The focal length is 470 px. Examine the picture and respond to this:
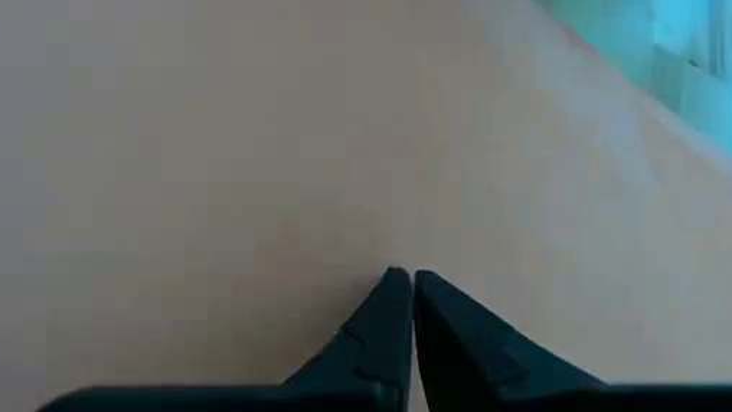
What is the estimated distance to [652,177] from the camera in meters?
0.149

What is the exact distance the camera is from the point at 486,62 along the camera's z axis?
0.129m

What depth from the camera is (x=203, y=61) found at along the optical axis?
10.1 centimetres

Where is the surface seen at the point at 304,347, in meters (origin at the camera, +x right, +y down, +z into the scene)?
(-0.013, 0.030, 0.098)

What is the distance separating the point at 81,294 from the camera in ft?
0.276

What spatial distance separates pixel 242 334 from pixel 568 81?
11.7 cm

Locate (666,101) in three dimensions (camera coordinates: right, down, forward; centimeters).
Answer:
(10.7, -3.7, 16.3)

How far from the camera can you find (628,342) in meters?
0.130

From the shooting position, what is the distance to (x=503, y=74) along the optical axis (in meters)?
0.130

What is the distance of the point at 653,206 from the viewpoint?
14.6cm

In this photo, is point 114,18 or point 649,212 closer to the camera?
point 114,18

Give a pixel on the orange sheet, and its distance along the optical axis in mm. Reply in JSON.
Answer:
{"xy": [196, 123], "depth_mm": 98}

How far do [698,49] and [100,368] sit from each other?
219 mm

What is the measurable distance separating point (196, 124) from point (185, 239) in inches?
0.95

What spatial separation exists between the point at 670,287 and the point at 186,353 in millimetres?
139

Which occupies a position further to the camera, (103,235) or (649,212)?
(649,212)

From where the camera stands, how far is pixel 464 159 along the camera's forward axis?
4.70 inches
